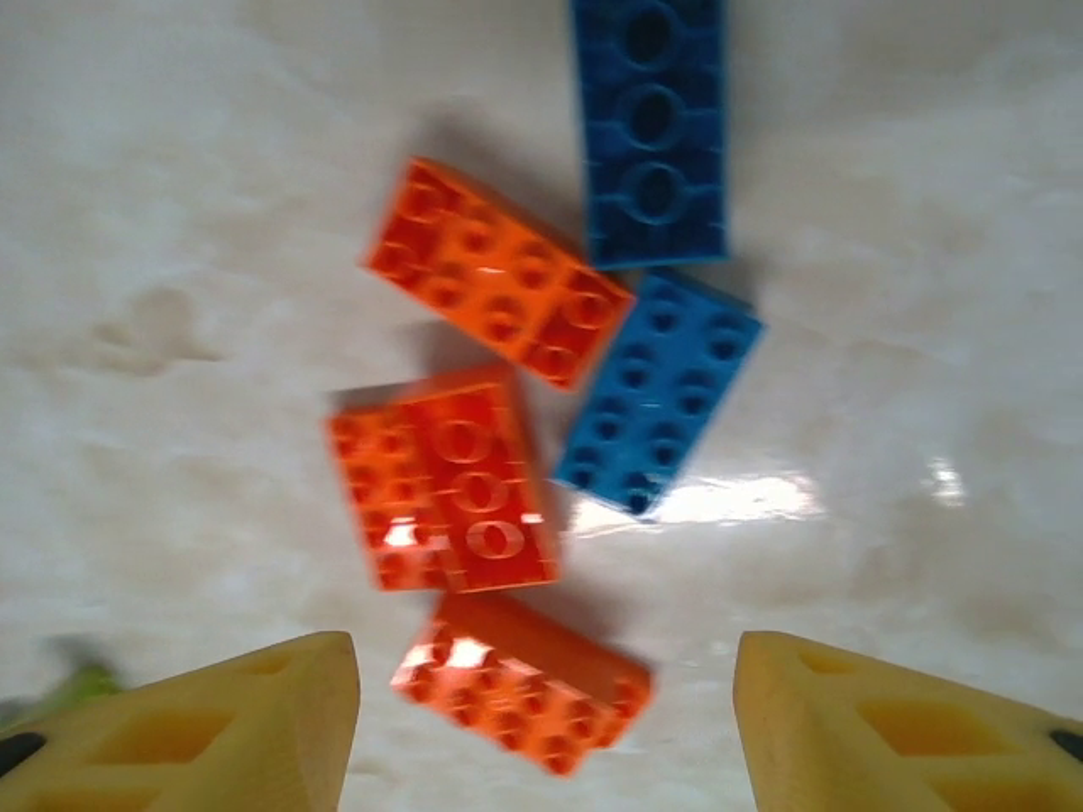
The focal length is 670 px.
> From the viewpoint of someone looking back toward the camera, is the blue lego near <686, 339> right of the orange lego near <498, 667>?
no
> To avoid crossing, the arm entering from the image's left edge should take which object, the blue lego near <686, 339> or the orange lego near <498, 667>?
the orange lego
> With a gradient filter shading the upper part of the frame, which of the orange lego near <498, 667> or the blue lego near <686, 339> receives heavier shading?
the blue lego
